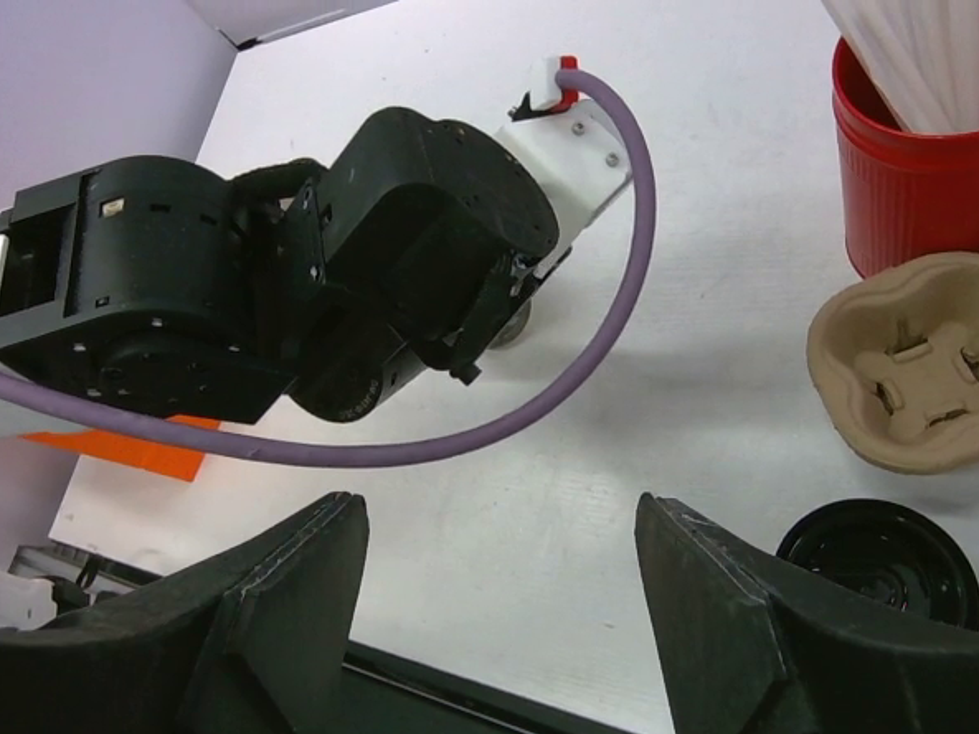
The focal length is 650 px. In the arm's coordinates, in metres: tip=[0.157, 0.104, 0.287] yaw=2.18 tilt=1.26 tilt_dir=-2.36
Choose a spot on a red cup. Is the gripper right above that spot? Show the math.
Red cup: at (922, 193)
Going straight down, the gripper lands at: (724, 572)
Error right in the picture ≈ 0.127 m
Error up in the picture ≈ 0.159 m
Picture right, in the arm's axes = (cos(yaw), sin(yaw)) = (cos(2.18), sin(2.18)) = (-0.572, 0.820)
Picture up, in the arm's axes = (-sin(yaw), cos(yaw)) = (-0.820, -0.572)
Move = error right · picture right + error up · picture up = 0.127 · (-0.572, 0.820) + 0.159 · (-0.820, -0.572) = (-0.203, 0.013) m
Target = tip + move = (0.157, 0.104) + (-0.203, 0.013) = (-0.046, 0.117) m
Length of the move = √((-0.203)² + 0.013²) = 0.203 m
Lined up (within 0.02 m)? 0.203 ≥ 0.02, so no
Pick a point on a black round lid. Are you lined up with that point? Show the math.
Black round lid: at (877, 548)
Going straight down, the gripper lands at: (724, 572)
Error right in the picture ≈ 0.083 m
Error up in the picture ≈ 0.007 m
Picture right, in the arm's axes = (cos(yaw), sin(yaw)) = (cos(2.18), sin(2.18)) = (-0.572, 0.820)
Picture up, in the arm's axes = (-sin(yaw), cos(yaw)) = (-0.820, -0.572)
Move = error right · picture right + error up · picture up = 0.083 · (-0.572, 0.820) + 0.007 · (-0.820, -0.572) = (-0.053, 0.064) m
Target = tip + move = (0.157, 0.104) + (-0.053, 0.064) = (0.104, 0.168) m
Length of the move = √((-0.053)² + 0.064²) = 0.083 m
Lined up (within 0.02 m)? 0.083 ≥ 0.02, so no
